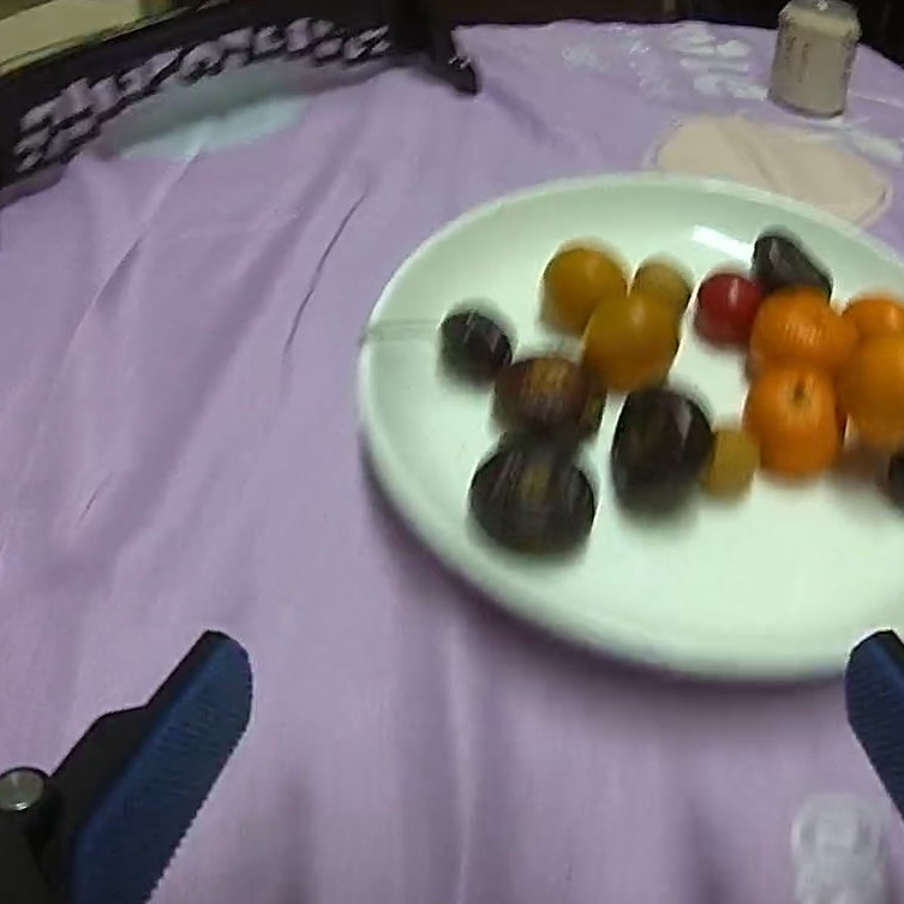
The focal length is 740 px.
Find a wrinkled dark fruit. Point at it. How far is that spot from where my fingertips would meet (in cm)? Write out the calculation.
Where the fingertips would meet: at (544, 617), depth ≈ 13.1 cm
Wrinkled dark fruit: at (534, 501), depth ≈ 22.1 cm
Ahead = object depth - fingertip depth = 22.1 - 13.1 = 9.0 cm
Right of the fingertips ≈ -0.3 cm
Down from the fingertips ≈ -1.2 cm
Total distance = √(ahead² + right² + down²) = √(9.0² + (-0.3)² + (-1.2)²) = 9.1 cm
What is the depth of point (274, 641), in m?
0.211
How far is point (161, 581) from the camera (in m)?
0.221
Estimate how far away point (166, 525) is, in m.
0.235
